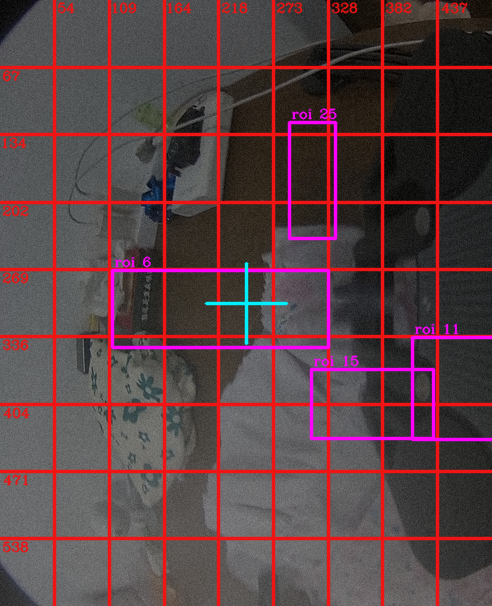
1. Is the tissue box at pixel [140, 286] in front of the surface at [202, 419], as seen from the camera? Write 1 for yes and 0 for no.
0
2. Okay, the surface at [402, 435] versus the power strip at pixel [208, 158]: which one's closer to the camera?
The surface at [402, 435] is in front.
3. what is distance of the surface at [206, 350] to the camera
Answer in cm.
Roughly 27.5 cm from the viewpoint.
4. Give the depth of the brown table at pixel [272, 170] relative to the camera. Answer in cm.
It's about 22.8 cm away.
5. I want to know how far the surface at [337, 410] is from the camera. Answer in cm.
Somewhere near 14.7 cm.
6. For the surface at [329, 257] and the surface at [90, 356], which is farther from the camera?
The surface at [90, 356] is deeper.
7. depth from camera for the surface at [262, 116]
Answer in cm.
I'd estimate 24.2 cm.
